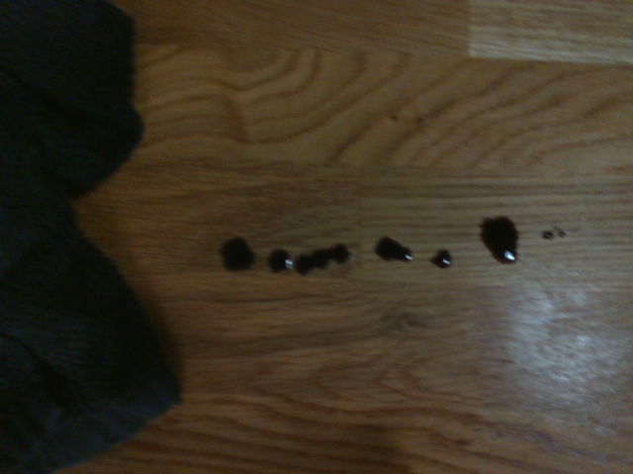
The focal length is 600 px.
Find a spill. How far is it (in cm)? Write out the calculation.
Pixel: (499, 234)
Edge pixels: (499, 216), (499, 261)
Span in the image = 261 - 216 = 45 px
Physical span ≈ 2.0 cm
Distance = focal length · physical span / span in the image = 600 · 2.0 / 45 = 26.7 cm
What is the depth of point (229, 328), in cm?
26.4
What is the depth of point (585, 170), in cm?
27.1
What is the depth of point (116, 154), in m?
0.265
